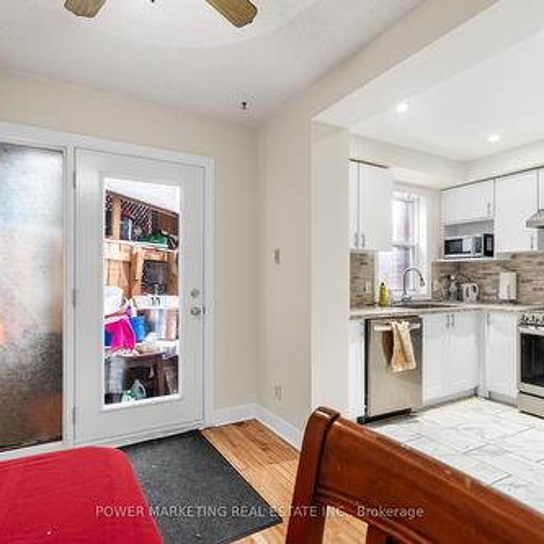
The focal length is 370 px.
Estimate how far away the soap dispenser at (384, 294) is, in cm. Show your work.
Edge pixels: (384, 282), (384, 306)
Real size ≈ 24.5 cm
Apparent size = 306 - 282 = 24 px
Depth = focal length × real size / apparent size = 370 × 24.5 / 24 = 377.7 cm
